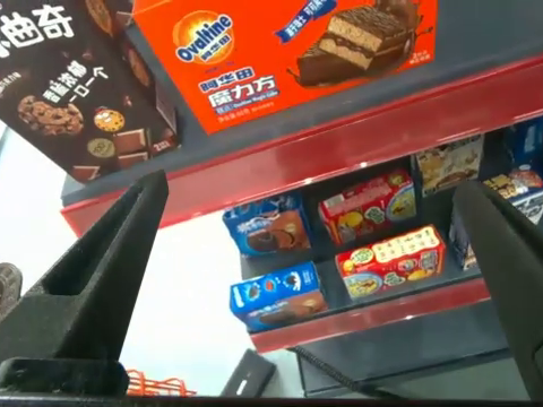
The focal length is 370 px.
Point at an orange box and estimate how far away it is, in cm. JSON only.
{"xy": [257, 57], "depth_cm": 23.3}
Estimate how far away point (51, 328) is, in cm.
7.1
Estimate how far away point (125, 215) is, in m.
0.104
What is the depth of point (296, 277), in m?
0.541
